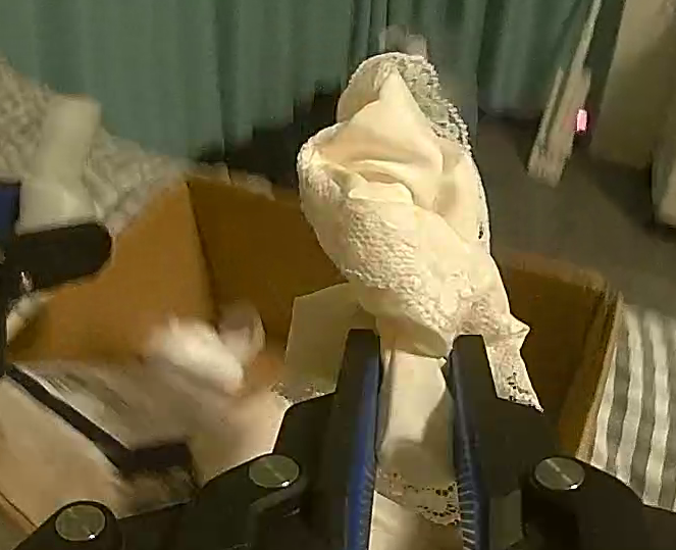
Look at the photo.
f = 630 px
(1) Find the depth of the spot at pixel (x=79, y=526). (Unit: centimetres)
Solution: 7.1
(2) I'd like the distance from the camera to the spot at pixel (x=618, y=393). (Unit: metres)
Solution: 0.336
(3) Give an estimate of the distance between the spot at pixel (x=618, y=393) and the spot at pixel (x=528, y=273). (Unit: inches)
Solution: 5.4
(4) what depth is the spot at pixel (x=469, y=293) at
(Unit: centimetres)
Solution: 11.6
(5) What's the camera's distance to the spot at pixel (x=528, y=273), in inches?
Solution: 9.9
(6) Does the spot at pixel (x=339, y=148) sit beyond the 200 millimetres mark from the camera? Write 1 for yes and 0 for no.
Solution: 0
